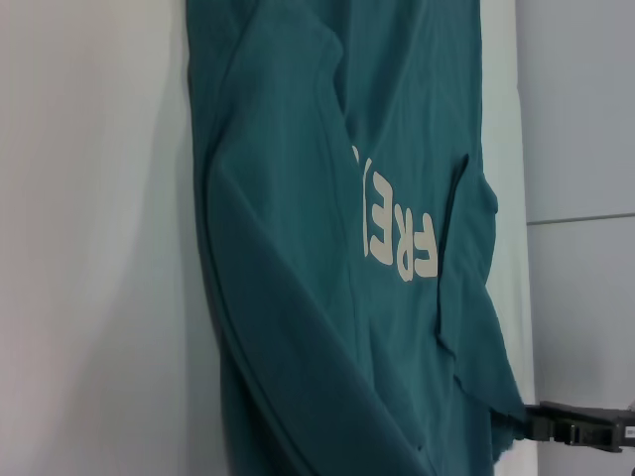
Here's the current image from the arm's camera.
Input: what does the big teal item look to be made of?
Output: soft fabric
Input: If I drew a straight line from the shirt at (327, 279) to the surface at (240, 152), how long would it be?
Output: about 8.5cm
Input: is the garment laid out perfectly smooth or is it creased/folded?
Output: creased and partly folded over
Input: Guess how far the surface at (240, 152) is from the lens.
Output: about 21.6cm
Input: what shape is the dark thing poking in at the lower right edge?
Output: long and narrow, like a rod
